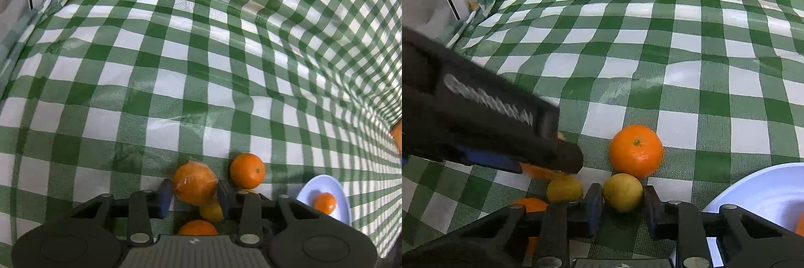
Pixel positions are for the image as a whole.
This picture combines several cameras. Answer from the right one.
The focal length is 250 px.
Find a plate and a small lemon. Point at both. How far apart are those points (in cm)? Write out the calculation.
Plate: pixel (776, 185), depth ≈ 14.1 cm
Small lemon: pixel (623, 192), depth ≈ 13.3 cm
Difference across the image ≈ 10.2 cm
Depth difference = 14.1 - 13.3 = 0.8 cm
Straight-line distance = sqrt(difference across the image^2 + depth difference^2) = sqrt(10.2^2 + 0.8^2) = 10.2 cm
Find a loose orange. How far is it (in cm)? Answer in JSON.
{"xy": [635, 150], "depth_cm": 16.4}
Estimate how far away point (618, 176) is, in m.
0.140
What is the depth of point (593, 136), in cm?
20.0
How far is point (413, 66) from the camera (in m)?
0.043
